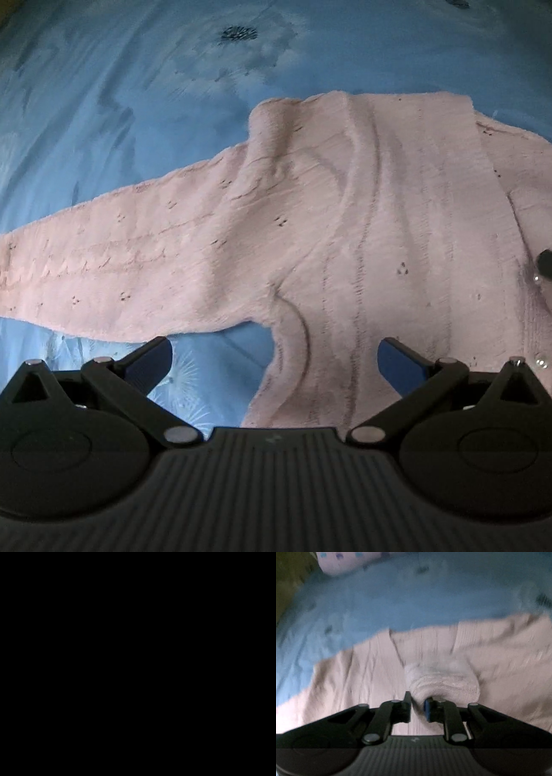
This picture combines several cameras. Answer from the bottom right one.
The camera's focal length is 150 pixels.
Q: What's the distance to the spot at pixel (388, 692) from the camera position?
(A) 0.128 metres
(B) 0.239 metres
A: B
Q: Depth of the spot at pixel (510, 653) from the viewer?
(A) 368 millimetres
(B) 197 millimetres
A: B
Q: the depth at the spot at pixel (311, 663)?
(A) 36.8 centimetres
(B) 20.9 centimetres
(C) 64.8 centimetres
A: A
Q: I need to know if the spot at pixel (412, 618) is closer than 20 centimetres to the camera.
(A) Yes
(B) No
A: B
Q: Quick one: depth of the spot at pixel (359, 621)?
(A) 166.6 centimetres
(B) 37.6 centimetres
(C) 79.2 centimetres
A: B
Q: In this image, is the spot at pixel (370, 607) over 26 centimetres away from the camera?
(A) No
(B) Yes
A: B
